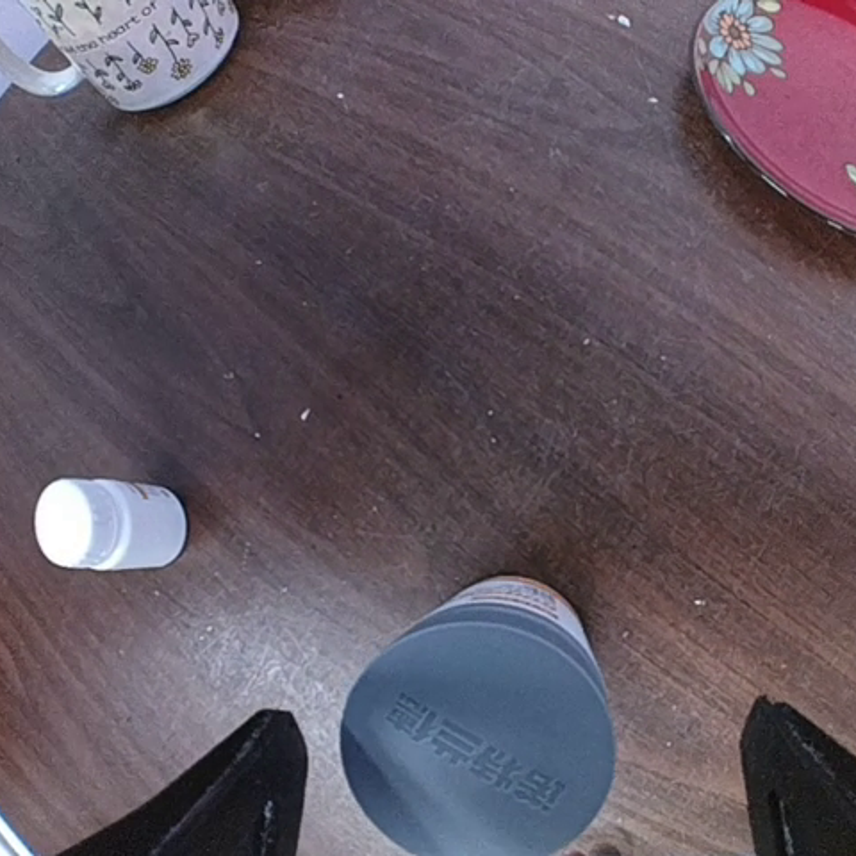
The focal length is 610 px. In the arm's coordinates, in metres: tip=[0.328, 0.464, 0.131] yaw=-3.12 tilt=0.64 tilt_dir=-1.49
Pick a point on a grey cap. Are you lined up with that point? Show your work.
Grey cap: pixel (478, 732)
Where the gripper would land if lowered straight down: (524, 738)
Gap right in the picture: about -0.008 m
Gap up in the picture: about 0.001 m
Picture right, in the arm's axes = (cos(yaw), sin(yaw)) = (cos(-3.12), sin(-3.12)) = (-1.000, -0.022)
Picture up, in the arm's axes = (-sin(yaw), cos(yaw)) = (0.022, -1.000)
Move = gap right * picture right + gap up * picture up = -0.008 * (-1.000, -0.022) + 0.001 * (0.022, -1.000) = (0.008, -0.001) m
New position = tip + move = (0.328, 0.464) + (0.008, -0.001) = (0.336, 0.463) m
Distance to move = sqrt(0.008^2 + (-0.001)^2) = 0.008 m
Lined up (within 0.02 m)? 0.008 < 0.02, so yes
